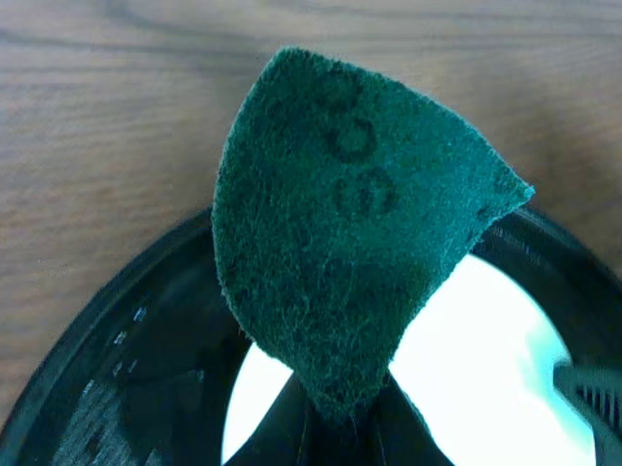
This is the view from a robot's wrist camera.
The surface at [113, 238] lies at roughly 22.1 centimeters from the camera.
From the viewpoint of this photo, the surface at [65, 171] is 22.7 centimeters away.
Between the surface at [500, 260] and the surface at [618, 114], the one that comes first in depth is the surface at [500, 260].
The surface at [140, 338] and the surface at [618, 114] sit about 36.2 centimeters from each other.
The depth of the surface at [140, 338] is 20.5 centimeters.
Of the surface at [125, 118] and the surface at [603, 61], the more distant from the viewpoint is the surface at [603, 61].
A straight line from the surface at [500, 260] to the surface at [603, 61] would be 20.6 centimeters long.
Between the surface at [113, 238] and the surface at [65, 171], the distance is 4.4 centimeters.
